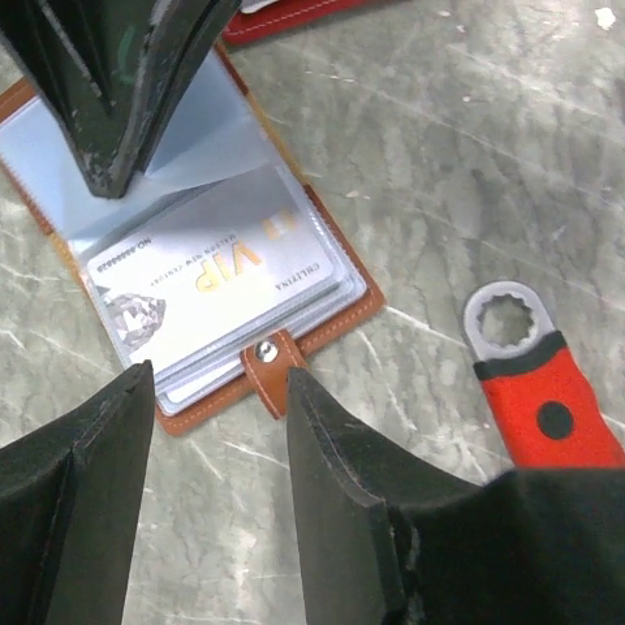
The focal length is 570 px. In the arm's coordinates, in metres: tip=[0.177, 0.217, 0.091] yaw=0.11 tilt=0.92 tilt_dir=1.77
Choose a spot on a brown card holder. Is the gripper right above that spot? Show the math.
Brown card holder: pixel (263, 378)
Going straight down, the gripper lands at: (247, 365)
Error right in the picture ≈ 0.007 m
Error up in the picture ≈ -0.005 m
Picture right, in the arm's axes = (cos(yaw), sin(yaw)) = (cos(0.11), sin(0.11)) = (0.994, 0.110)
Picture up, in the arm's axes = (-sin(yaw), cos(yaw)) = (-0.110, 0.994)
Move = error right × picture right + error up × picture up = 0.007 × (0.994, 0.110) + (-0.005) × (-0.110, 0.994) = (0.008, -0.004) m
Goal = tip + move = (0.177, 0.217) + (0.008, -0.004) = (0.185, 0.213) m
Length of the move = √(0.008² + (-0.004)²) = 0.009 m
Lined up (within 0.02 m)? 0.009 < 0.02, so yes
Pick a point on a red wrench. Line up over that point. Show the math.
Red wrench: pixel (539, 393)
Going straight down, the gripper lands at: (247, 365)
Error right in the picture ≈ 0.109 m
Error up in the picture ≈ -0.010 m
Picture right, in the arm's axes = (cos(yaw), sin(yaw)) = (cos(0.11), sin(0.11)) = (0.994, 0.110)
Picture up, in the arm's axes = (-sin(yaw), cos(yaw)) = (-0.110, 0.994)
Move = error right × picture right + error up × picture up = 0.109 × (0.994, 0.110) + (-0.010) × (-0.110, 0.994) = (0.109, 0.002) m
Goal = tip + move = (0.177, 0.217) + (0.109, 0.002) = (0.286, 0.219) m
Length of the move = √(0.109² + 0.002²) = 0.109 m
Lined up before moving (within 0.02 m)? 0.109 ≥ 0.02, so no
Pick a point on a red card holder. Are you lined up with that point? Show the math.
Red card holder: pixel (249, 26)
Going straight down, the gripper lands at: (247, 365)
Error right in the picture ≈ 0.002 m
Error up in the picture ≈ 0.137 m
Picture right, in the arm's axes = (cos(yaw), sin(yaw)) = (cos(0.11), sin(0.11)) = (0.994, 0.110)
Picture up, in the arm's axes = (-sin(yaw), cos(yaw)) = (-0.110, 0.994)
Move = error right × picture right + error up × picture up = 0.002 × (0.994, 0.110) + 0.137 × (-0.110, 0.994) = (-0.013, 0.136) m
Goal = tip + move = (0.177, 0.217) + (-0.013, 0.136) = (0.164, 0.353) m
Length of the move = √((-0.013)² + 0.136²) = 0.137 m
Lined up (within 0.02 m)? 0.137 ≥ 0.02, so no
